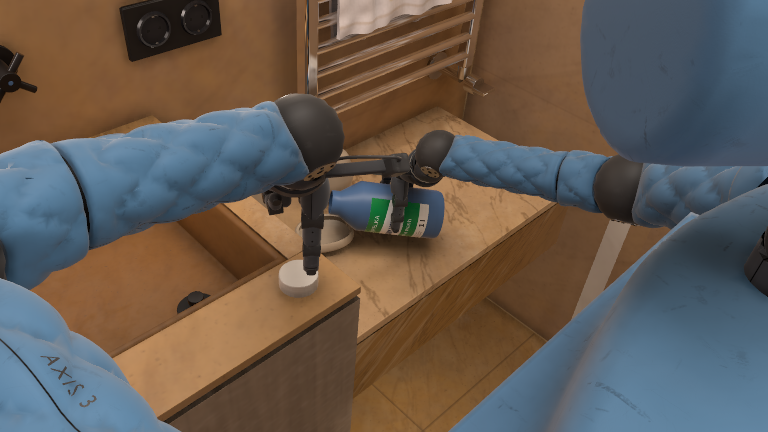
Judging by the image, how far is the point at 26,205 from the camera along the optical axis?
1.186ft

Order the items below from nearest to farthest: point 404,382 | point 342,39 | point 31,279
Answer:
1. point 31,279
2. point 342,39
3. point 404,382

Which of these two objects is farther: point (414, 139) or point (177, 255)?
point (414, 139)

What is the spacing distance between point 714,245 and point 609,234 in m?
1.292

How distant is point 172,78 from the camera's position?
1.059m

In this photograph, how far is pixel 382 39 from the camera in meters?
1.372

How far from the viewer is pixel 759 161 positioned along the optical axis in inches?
9.80

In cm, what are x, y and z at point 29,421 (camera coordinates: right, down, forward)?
(-13.6, 7.9, 25.4)

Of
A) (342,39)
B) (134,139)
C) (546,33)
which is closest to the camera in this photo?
(134,139)

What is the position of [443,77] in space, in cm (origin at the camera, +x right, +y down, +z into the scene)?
(14.4, -33.6, 160.2)

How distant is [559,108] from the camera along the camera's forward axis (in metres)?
1.527

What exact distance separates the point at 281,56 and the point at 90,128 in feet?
1.185

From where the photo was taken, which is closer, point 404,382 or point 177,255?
point 177,255

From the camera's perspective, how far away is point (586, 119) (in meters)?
1.487

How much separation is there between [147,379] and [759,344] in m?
0.586

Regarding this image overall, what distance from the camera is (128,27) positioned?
95.1cm

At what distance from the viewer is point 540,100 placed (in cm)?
155.6

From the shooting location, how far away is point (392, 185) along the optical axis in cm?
112.5

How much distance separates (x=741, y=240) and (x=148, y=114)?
0.932m

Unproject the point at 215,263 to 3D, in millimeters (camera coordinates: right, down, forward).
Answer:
(-250, 70, 980)

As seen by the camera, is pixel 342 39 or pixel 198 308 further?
pixel 342 39

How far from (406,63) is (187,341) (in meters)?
0.777

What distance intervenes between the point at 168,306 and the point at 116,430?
26.67 inches
